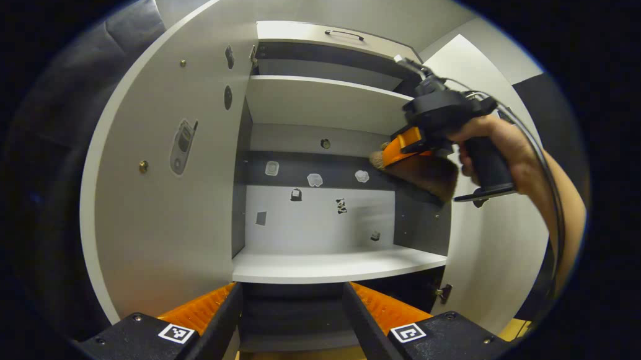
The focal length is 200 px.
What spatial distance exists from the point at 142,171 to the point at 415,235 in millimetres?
603

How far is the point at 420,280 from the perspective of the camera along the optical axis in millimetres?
413

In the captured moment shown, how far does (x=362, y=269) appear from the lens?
1.100 feet

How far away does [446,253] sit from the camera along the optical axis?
1.193ft

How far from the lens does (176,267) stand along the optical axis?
103 mm

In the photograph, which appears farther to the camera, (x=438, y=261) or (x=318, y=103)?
(x=318, y=103)

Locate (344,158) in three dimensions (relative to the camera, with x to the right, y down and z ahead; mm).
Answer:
(76, -78, 619)

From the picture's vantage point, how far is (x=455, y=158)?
0.366 m

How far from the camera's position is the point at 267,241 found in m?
0.533

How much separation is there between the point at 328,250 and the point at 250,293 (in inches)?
10.87

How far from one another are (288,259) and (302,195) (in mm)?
228

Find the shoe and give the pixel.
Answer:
[422,177]

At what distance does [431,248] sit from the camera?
16.90 inches

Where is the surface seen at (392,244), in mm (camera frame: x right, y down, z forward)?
(255, 244, 621)

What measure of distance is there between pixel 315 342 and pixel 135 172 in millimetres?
443

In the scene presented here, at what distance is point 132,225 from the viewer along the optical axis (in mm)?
63

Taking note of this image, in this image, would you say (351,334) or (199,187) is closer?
(199,187)

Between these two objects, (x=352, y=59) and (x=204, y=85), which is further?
(x=352, y=59)
